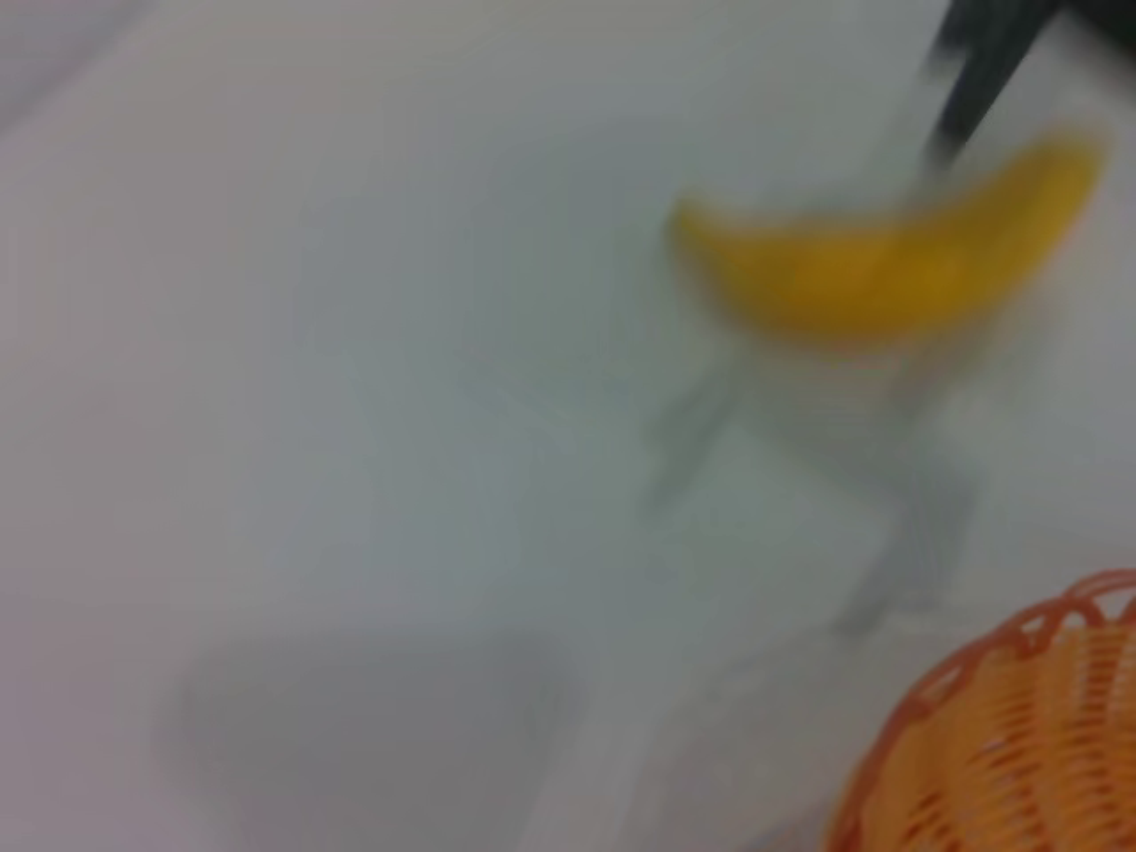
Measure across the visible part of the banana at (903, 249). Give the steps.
Actual size ≈ 16.2 cm
Endpoints: (712, 285), (1076, 217)
Apparent size = √((1076 - 712)² + (285 - 217)²) = 370 px
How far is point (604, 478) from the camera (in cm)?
37.9
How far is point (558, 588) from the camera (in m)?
0.351
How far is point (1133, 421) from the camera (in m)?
0.411
